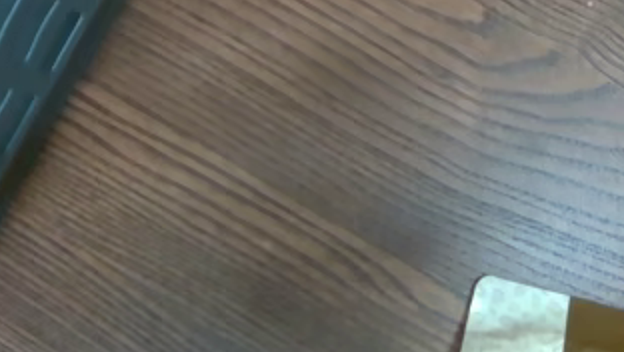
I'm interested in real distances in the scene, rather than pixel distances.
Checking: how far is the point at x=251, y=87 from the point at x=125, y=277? As the crow flies, the point at x=251, y=87 to the point at x=125, y=277 is 10.6 cm.
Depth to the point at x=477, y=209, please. The camera is separated from the point at x=477, y=209 by 29.5 cm.
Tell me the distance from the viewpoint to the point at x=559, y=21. From the lens, the point at x=559, y=21 is about 29.4 cm away.
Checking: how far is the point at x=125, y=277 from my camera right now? In camera coordinates, the point at x=125, y=277 has a depth of 31.6 cm.
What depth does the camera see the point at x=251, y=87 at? The depth of the point at x=251, y=87 is 31.3 cm.
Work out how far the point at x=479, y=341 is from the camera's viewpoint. From where the picture was taken, the point at x=479, y=341 is about 28.5 cm away.
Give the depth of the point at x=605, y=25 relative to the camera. The estimated depth of the point at x=605, y=25 from the camera is 29.1 cm.
